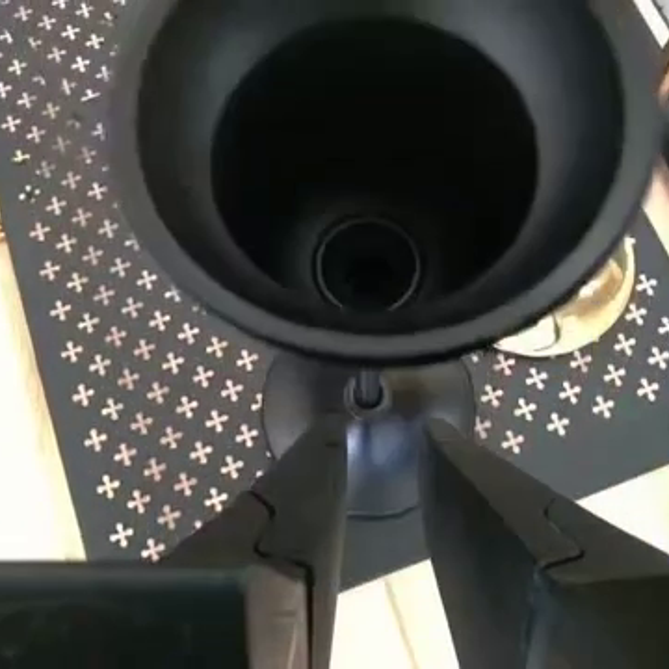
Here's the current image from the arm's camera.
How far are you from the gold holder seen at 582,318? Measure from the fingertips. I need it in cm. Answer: 11.4
